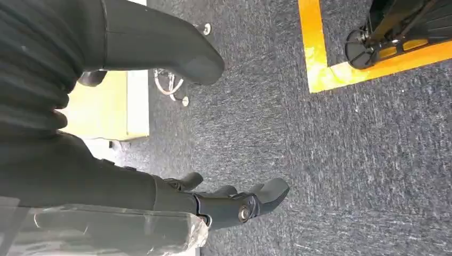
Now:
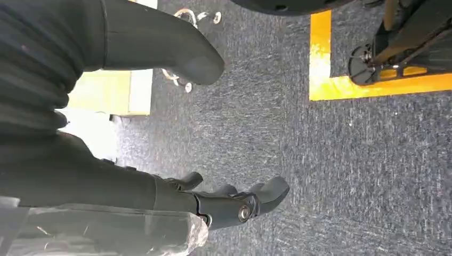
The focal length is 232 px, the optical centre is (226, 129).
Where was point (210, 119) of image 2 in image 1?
[211, 129]
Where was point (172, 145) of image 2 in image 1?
[174, 162]
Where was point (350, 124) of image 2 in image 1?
[356, 110]
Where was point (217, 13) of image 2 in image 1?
[206, 25]
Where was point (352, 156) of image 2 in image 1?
[364, 142]
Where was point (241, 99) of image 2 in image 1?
[240, 104]
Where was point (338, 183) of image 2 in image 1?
[353, 174]
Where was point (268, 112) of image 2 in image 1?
[269, 112]
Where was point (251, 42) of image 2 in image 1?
[243, 47]
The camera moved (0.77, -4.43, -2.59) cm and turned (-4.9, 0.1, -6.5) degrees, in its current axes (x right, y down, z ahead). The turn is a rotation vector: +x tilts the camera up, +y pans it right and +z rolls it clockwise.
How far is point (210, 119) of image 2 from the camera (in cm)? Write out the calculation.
Match in image 1: (211, 129)
Lens distortion: small
With the camera's turn undone = (211, 129) rotated by (4.9, -0.1, 6.5) degrees = (212, 107)
Parallax in y = 107 − 119 = -12 px
Pixels from centre = 107 − 129 = -22 px
Depth = (focal length × move down − pixels from centre × move ahead) / parallax = (232 × (-4.43) − (-22) × (-2.59)) / (-12) = (-1027.76 − 56.98) / (-12) = -1084.74 / (-12) = 90.4 cm
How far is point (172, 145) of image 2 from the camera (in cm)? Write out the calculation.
Match in image 1: (174, 162)
Lens distortion: small
With the camera's turn undone = (174, 162) rotated by (4.9, -0.1, 6.5) degrees = (172, 136)
Parallax in y = 136 − 145 = -9 px, too small to triangulate
Depth by eye ≈ 111.4 cm
